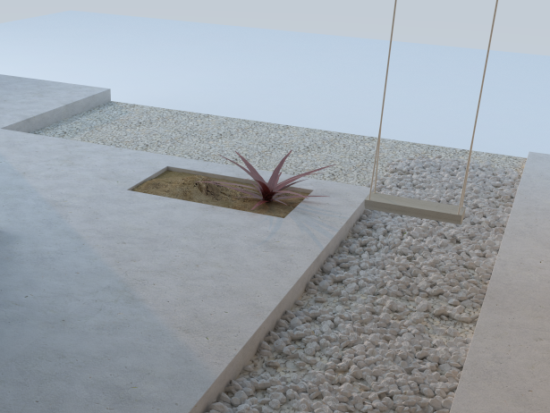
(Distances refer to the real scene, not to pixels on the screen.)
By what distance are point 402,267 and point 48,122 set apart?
3642 mm

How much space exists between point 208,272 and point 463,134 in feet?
20.8

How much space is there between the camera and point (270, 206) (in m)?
4.74

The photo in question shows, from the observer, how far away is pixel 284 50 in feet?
47.2

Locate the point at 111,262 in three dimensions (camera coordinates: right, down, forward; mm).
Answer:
(-800, 270, 3818)

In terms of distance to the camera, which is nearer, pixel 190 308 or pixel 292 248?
pixel 190 308

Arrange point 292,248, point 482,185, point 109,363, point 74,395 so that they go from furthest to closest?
1. point 482,185
2. point 292,248
3. point 109,363
4. point 74,395

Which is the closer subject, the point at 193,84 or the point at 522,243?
the point at 522,243

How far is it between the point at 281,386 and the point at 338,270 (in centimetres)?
118

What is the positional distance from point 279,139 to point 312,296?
9.20 ft

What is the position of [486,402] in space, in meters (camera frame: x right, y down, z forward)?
(0.80, 0.74, 2.97)

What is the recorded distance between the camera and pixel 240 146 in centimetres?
625

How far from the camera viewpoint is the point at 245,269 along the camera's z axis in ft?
12.6

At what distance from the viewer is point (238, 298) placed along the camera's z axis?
3534mm

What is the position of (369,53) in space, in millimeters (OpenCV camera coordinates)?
(1658, -2679, 14514)

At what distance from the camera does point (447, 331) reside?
3562 mm

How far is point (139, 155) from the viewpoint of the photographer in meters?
5.49

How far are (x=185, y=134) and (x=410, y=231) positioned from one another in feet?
8.20

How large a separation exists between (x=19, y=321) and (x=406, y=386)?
1606 mm

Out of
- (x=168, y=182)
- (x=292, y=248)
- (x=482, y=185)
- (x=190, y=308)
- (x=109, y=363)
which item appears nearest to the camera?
(x=109, y=363)

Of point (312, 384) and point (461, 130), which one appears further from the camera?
point (461, 130)

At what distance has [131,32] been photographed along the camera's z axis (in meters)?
15.5

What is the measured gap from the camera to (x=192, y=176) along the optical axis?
4935 mm
